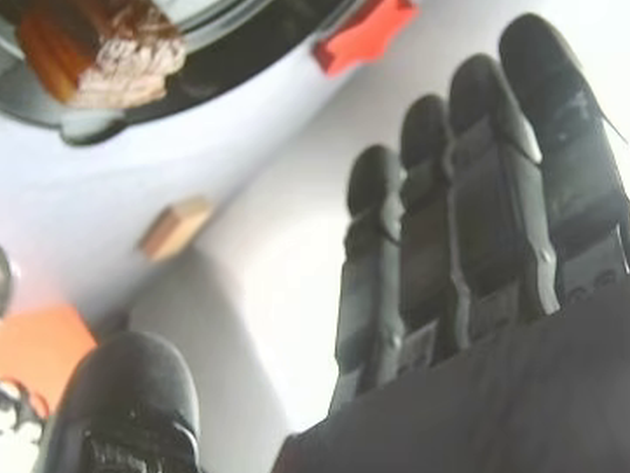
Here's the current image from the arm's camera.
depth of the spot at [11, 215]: 0.299 metres
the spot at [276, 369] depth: 0.518 metres
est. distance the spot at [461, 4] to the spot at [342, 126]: 0.110 metres
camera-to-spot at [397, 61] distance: 0.364 metres
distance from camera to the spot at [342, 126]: 0.398 metres
